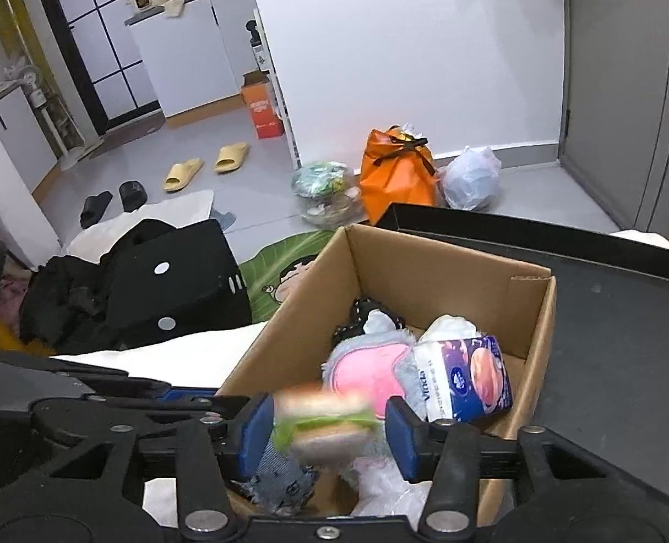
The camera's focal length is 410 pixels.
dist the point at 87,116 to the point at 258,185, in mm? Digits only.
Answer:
1975
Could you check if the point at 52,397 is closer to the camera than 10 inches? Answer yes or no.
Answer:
Yes.
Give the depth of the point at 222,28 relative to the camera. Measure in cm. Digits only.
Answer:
191
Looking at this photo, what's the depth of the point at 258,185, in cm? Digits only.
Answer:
149
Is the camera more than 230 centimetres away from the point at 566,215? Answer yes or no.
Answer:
No.
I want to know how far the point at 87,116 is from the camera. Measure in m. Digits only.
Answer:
2.46
